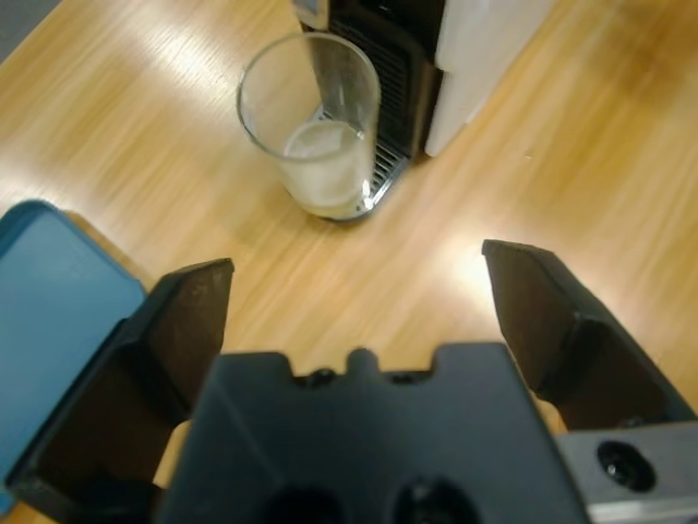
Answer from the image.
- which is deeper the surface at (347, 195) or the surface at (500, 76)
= surface at (500, 76)
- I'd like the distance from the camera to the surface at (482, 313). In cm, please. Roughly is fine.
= 25
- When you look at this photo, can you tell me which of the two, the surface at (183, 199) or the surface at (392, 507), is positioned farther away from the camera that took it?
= surface at (183, 199)
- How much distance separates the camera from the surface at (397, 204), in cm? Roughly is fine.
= 27
